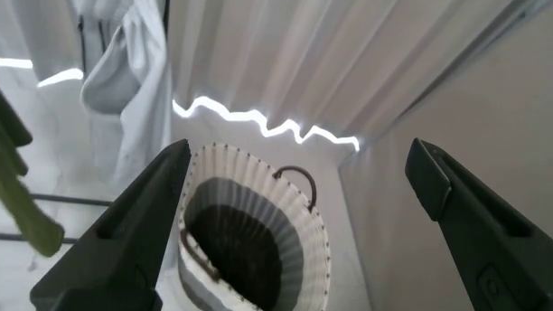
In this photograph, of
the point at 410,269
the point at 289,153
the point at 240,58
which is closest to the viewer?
the point at 410,269

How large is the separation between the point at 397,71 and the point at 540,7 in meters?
0.539

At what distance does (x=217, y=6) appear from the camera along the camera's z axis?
1056 millimetres

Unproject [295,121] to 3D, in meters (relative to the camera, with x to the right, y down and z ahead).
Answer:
(0.104, -0.187, 1.596)

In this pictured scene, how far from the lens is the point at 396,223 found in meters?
1.157

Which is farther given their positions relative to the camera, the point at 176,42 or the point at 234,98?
the point at 234,98

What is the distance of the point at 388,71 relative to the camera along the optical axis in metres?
1.352

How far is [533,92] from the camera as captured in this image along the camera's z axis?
839mm

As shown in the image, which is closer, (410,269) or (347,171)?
(410,269)

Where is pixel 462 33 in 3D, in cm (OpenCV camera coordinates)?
(77.8, -50.9, 119.4)

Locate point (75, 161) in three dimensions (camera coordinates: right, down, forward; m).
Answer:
(-0.767, 0.022, 1.101)

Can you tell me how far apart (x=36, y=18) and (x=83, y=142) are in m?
0.485

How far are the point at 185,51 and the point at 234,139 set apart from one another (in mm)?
471

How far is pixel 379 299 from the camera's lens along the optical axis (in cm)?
113.6

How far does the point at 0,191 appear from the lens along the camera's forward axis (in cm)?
45.9

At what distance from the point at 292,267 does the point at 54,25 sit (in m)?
1.266

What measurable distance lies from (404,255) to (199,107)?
113.8 centimetres

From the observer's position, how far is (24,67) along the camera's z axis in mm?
1232

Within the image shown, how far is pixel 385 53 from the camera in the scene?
126.0 centimetres

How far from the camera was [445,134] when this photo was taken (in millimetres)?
1073

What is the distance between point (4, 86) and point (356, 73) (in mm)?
1485

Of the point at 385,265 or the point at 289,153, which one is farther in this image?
the point at 289,153

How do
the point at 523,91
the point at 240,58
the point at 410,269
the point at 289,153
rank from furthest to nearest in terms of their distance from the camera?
the point at 289,153 > the point at 240,58 > the point at 410,269 > the point at 523,91
